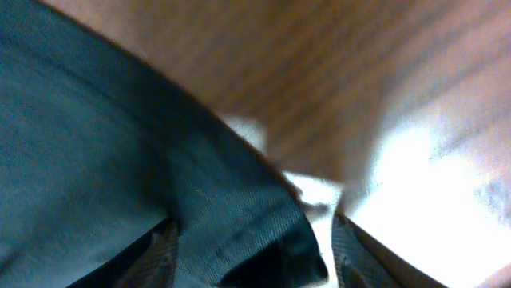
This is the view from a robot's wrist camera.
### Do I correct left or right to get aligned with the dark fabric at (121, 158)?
Left.

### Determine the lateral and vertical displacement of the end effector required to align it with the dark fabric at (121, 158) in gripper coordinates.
Left 4.4 cm; up 3.0 cm.

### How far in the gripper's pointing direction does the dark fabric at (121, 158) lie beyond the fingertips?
0.5 cm.

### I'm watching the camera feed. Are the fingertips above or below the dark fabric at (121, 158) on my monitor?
Below.

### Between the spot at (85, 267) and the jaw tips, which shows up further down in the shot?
The spot at (85, 267).

